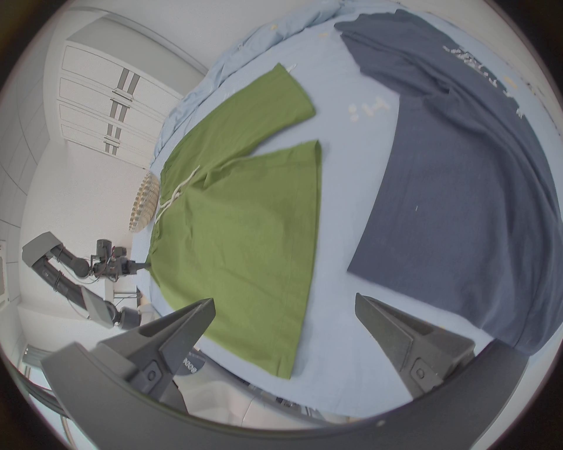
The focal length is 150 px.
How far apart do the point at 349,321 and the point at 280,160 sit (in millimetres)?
183

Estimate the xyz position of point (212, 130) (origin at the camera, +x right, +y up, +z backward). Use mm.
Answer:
(-176, 245, -333)

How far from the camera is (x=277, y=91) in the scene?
0.23 m

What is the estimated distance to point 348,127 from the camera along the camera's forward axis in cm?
14.4

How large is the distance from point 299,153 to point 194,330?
183mm

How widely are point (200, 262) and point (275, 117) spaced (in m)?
0.27

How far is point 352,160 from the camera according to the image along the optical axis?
136mm

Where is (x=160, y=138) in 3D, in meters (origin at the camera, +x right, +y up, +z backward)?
(-0.847, 0.620, -0.807)

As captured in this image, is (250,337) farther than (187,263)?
No

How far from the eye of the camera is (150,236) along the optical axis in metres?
0.50

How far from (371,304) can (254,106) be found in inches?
14.03

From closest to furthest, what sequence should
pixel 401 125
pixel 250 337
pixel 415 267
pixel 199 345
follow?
pixel 415 267
pixel 401 125
pixel 250 337
pixel 199 345

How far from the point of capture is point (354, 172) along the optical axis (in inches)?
5.24

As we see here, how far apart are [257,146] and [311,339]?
26.0 cm

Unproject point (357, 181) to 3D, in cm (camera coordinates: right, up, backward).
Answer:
(7.2, 4.2, -13.0)

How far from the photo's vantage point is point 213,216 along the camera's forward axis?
0.753 feet

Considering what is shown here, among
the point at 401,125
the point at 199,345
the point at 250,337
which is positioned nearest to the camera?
the point at 401,125

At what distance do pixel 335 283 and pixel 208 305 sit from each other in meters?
0.10

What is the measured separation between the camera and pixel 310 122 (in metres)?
0.17

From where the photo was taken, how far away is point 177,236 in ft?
0.97

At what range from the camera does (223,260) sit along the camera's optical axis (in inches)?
7.97

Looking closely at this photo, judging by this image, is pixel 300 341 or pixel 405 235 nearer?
pixel 405 235

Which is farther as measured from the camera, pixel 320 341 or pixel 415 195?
pixel 320 341
